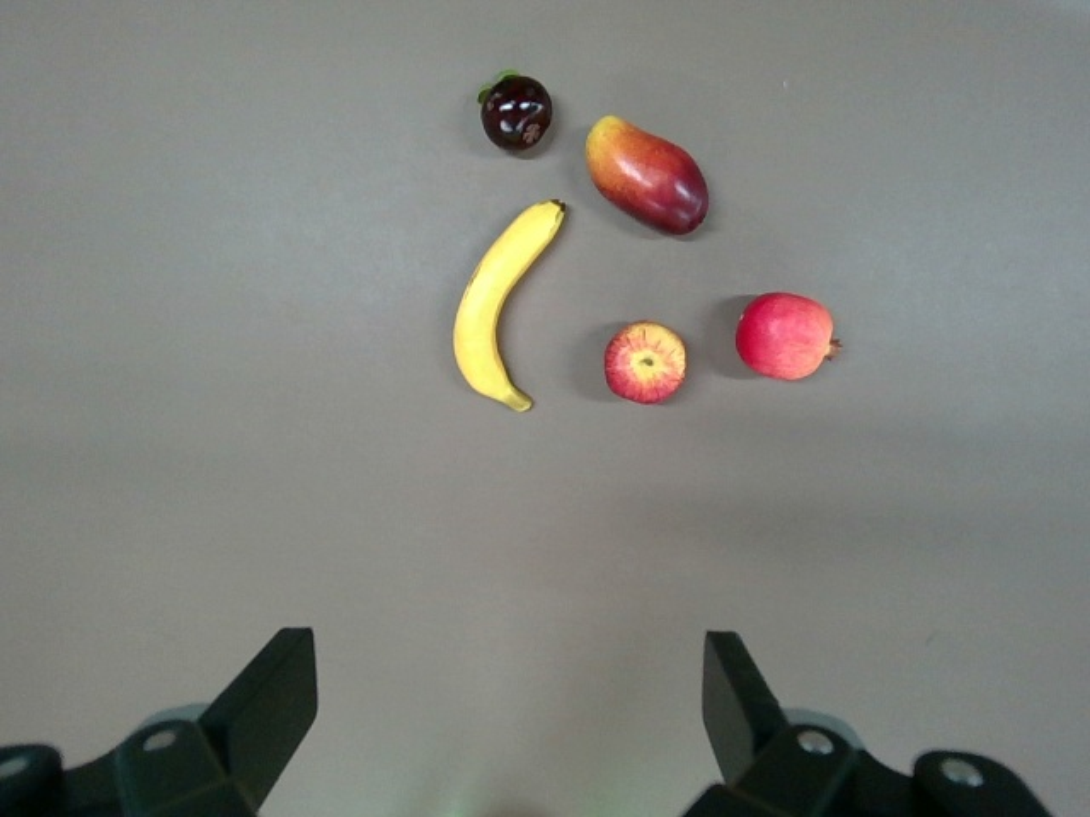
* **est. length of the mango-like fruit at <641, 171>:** 11.5 cm
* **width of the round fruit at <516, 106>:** 5.9 cm
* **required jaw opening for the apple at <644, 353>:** 6.7 cm
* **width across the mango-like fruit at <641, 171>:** 6.4 cm
